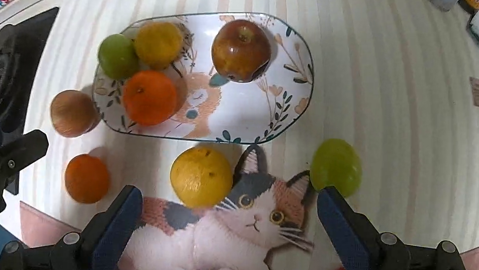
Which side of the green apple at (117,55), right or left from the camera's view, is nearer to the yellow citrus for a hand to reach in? right
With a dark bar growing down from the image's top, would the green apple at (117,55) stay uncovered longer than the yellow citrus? no
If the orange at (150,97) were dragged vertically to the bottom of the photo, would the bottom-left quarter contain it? yes
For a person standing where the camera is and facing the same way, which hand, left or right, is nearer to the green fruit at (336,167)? right
